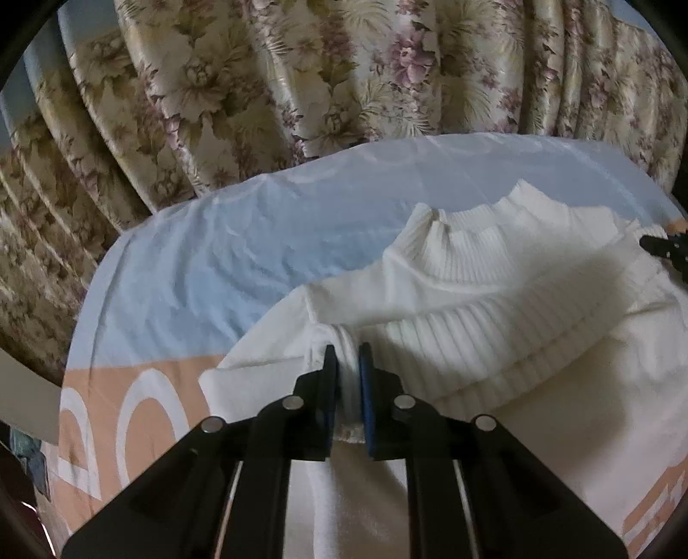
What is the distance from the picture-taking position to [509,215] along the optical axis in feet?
0.65

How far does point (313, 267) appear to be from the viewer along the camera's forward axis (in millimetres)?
205

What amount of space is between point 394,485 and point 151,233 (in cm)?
36.6

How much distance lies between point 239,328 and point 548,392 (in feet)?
0.69

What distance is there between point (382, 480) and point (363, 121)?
23.80 inches

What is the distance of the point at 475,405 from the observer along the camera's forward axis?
110mm

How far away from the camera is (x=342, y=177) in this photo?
0.888ft

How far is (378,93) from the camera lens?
423mm

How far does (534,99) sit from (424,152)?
449 millimetres

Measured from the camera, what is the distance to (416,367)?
12.1 centimetres

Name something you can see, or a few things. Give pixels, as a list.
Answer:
- ribbed hem [495,340]

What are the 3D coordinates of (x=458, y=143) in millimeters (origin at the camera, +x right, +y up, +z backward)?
(149, 183, -290)

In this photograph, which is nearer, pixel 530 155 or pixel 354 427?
pixel 354 427

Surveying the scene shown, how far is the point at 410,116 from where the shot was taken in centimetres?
40.9

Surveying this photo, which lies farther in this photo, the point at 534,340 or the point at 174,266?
the point at 174,266

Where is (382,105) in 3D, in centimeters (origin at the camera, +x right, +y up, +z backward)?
(7.5, 35.4, -44.2)

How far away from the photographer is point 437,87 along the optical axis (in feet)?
1.17

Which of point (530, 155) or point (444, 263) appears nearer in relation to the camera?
point (444, 263)
